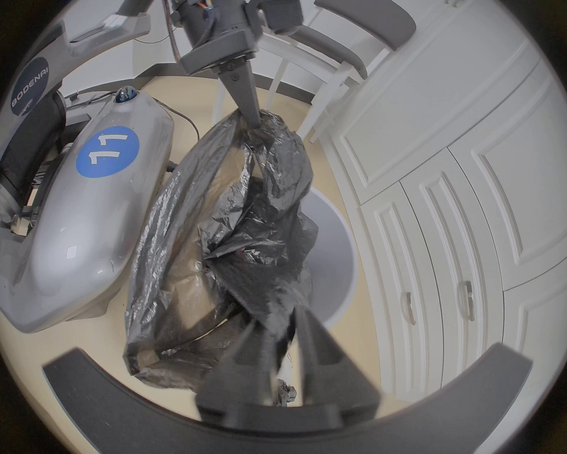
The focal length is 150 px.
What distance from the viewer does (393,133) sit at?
1.328 feet

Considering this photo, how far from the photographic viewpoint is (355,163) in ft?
1.883

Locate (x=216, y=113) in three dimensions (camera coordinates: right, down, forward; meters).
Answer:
(-0.254, -0.427, 0.467)

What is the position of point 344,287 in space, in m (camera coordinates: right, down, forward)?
(0.091, 0.090, 0.212)

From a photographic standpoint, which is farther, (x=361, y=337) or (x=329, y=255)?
(x=361, y=337)

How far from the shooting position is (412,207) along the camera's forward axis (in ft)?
1.237

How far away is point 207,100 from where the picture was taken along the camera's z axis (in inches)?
22.88

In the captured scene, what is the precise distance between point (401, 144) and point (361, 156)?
174mm

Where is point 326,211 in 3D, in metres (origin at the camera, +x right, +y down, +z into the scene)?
(0.074, -0.027, 0.256)

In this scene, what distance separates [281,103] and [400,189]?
897 millimetres

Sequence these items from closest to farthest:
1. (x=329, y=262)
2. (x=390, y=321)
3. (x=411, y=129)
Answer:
(x=329, y=262), (x=411, y=129), (x=390, y=321)

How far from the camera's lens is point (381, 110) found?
0.426m

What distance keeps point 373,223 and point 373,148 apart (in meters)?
0.284

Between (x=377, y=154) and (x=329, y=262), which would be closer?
(x=329, y=262)

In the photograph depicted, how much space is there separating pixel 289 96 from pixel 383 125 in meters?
0.846

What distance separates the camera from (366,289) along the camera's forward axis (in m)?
0.521

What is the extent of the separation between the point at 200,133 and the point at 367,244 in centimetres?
77.5

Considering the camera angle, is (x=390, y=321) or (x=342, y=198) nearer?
(x=390, y=321)

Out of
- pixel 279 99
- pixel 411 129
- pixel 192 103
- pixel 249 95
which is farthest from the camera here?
pixel 279 99

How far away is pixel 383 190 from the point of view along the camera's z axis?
0.470 metres

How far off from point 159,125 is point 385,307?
2.529 ft

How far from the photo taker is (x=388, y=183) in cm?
44.7

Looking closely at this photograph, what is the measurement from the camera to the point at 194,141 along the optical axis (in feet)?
1.530
